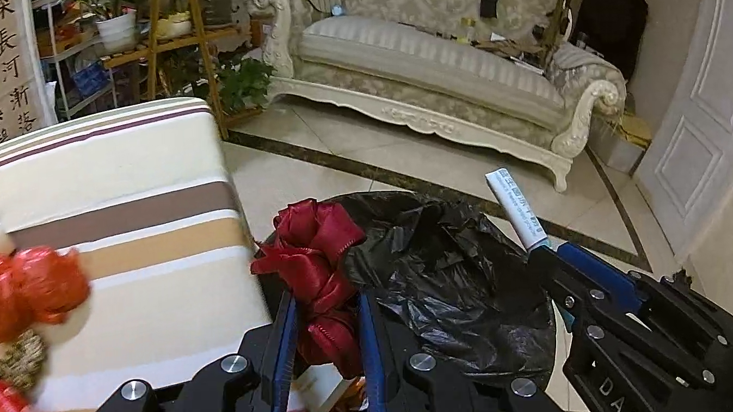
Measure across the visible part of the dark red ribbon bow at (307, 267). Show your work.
Real size ≈ 6.0 cm
Edge pixels: (305, 360), (309, 199)
Size in the image = √((309 - 305)² + (360 - 199)²) = 161 px
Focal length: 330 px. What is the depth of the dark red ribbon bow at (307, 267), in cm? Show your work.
Distance from the camera = focal length · real size / size in the image = 330 · 6.0 / 161 = 12.3 cm
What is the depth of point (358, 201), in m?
0.350
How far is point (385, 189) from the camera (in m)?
1.291
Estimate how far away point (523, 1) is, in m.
1.398
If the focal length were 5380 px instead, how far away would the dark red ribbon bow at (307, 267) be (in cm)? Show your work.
Distance from the camera = focal length · real size / size in the image = 5380 · 6.0 / 161 = 200.5 cm
